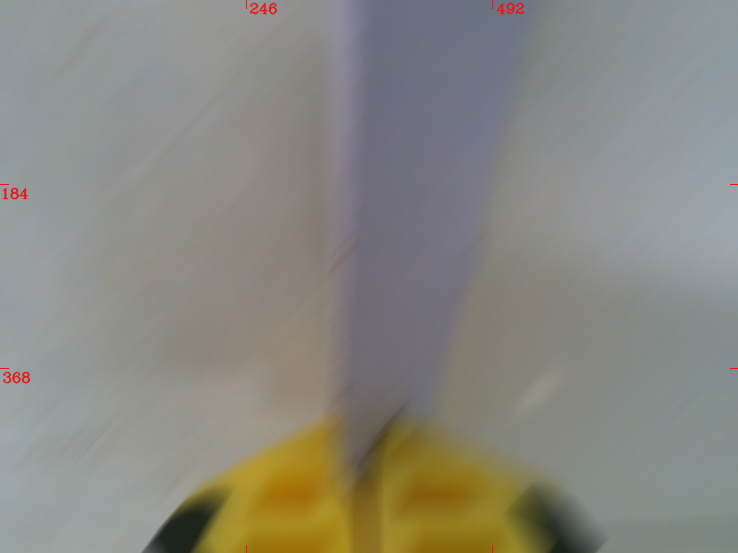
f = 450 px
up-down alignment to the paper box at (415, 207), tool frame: 5 centimetres up.
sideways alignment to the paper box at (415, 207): 1 centimetre right.
